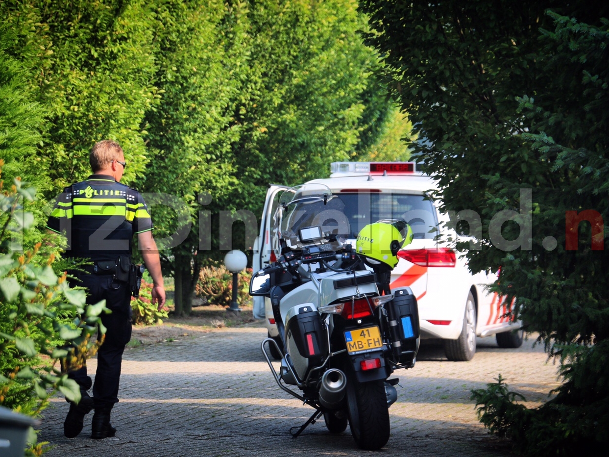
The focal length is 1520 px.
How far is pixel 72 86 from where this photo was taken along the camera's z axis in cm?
1790

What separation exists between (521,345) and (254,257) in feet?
15.2

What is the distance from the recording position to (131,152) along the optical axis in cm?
2010

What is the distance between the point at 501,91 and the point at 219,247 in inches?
716

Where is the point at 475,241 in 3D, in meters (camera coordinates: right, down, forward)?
(1.28, 0.10, 11.39)

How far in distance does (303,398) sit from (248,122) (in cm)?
1905

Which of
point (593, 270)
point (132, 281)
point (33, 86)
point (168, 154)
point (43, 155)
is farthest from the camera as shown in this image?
point (168, 154)

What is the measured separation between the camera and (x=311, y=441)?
1121 centimetres

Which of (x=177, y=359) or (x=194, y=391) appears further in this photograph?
(x=177, y=359)

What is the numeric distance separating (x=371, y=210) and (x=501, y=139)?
7045 mm

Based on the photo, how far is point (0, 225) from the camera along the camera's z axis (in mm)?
6926

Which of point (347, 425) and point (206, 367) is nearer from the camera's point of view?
point (347, 425)

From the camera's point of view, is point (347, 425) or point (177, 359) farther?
point (177, 359)

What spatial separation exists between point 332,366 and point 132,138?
9881 mm

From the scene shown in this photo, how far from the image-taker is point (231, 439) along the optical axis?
11.1 meters

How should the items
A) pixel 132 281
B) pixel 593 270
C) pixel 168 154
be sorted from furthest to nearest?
pixel 168 154 > pixel 132 281 > pixel 593 270

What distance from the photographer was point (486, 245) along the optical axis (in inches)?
440

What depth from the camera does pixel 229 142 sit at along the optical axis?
27.2 m

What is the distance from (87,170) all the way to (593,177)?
10894 millimetres

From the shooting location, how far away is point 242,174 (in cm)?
2897

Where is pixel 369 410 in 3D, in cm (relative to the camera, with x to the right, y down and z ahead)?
(44, 121, 1017)

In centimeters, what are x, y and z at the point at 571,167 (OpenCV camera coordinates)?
(159, -36, 907)

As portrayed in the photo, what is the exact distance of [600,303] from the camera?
9.32 metres
